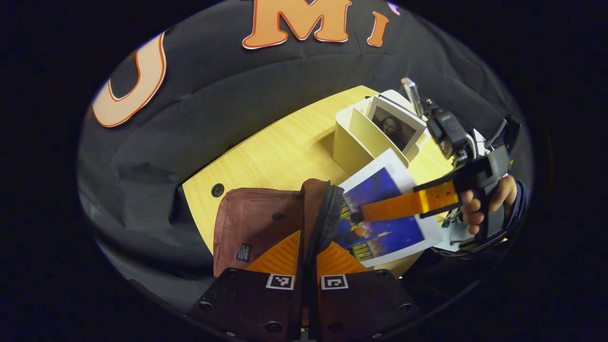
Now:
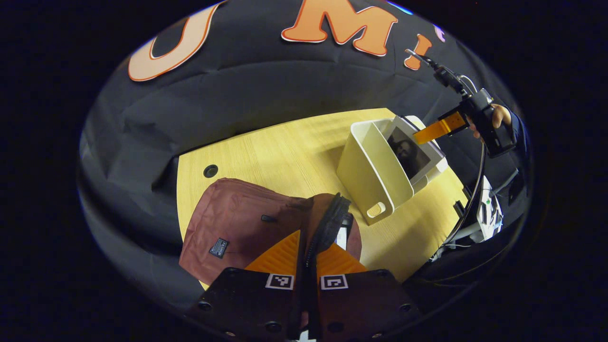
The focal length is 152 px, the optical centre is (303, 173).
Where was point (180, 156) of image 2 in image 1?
[183, 184]
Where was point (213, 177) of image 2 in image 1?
[222, 195]
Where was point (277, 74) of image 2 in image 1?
[250, 83]
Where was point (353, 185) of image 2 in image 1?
[351, 168]
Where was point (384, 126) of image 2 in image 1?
[365, 107]
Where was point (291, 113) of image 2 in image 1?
[274, 115]
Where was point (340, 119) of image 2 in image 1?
[322, 107]
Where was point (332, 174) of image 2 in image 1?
[330, 161]
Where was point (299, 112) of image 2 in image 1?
[281, 111]
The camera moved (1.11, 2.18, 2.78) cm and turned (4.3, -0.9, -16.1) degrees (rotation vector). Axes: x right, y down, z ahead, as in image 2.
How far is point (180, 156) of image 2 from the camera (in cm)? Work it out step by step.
In image 1: (183, 184)
Lens distortion: too large to triangulate
Depth by eye: about 46.7 cm
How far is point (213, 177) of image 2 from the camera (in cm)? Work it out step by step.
In image 1: (222, 195)
Lens distortion: too large to triangulate
Depth by eye: about 42.3 cm
